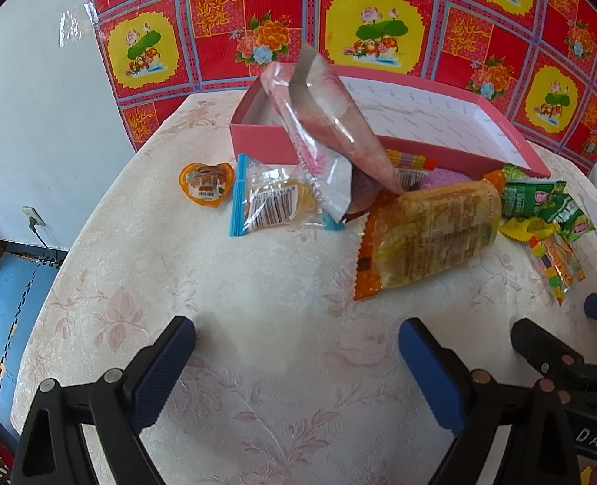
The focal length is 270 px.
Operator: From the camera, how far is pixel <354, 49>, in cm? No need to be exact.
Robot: 25 centimeters
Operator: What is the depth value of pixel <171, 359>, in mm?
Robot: 84 millimeters
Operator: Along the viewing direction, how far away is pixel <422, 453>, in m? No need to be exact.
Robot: 0.08 meters
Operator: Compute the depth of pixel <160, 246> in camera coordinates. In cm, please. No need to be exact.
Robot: 14 centimeters
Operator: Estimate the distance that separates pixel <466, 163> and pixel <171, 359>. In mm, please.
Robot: 215 millimeters
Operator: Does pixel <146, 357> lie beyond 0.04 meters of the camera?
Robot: yes
